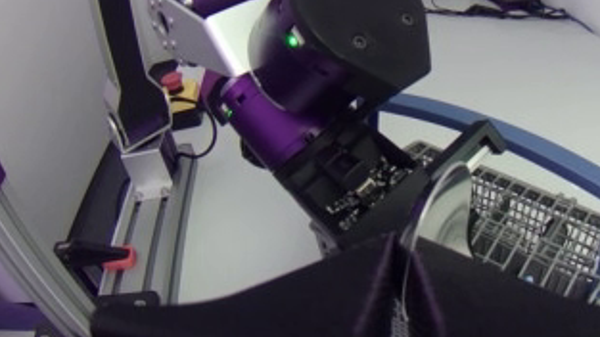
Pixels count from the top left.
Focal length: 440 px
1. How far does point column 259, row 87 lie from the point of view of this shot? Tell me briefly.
20.6 centimetres or so.
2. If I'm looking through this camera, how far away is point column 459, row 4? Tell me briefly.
Somewhere near 108.2 centimetres.
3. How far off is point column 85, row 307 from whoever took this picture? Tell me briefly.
Roughly 31.3 centimetres.
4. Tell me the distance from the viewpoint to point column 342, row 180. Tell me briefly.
That's 19.4 centimetres.
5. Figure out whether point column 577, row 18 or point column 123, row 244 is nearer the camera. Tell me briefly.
Looks like point column 123, row 244.
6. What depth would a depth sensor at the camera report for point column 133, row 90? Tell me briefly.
Point column 133, row 90 sits about 49.0 centimetres away.
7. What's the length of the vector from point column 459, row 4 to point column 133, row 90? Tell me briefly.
I get 93.9 centimetres.
